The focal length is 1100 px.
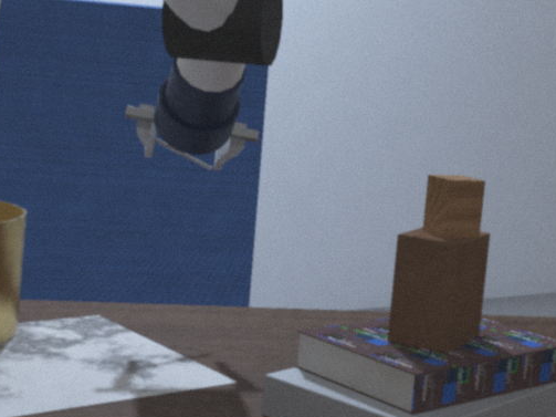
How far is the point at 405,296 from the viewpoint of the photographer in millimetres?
885

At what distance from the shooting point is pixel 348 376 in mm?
865

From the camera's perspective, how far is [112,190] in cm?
220.9

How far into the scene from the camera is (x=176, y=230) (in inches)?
88.43

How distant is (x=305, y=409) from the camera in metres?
0.857

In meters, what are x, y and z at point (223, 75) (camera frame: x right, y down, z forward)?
(-0.048, -0.118, 0.980)

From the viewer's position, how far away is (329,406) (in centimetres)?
84.0

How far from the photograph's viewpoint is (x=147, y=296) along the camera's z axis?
225.6 cm

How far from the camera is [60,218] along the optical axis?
2198 millimetres

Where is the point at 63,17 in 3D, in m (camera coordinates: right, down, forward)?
(-0.415, -0.370, 2.139)

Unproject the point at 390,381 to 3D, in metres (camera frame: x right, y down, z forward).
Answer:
(0.085, 0.130, 0.831)

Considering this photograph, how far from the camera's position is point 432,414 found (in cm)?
81.8
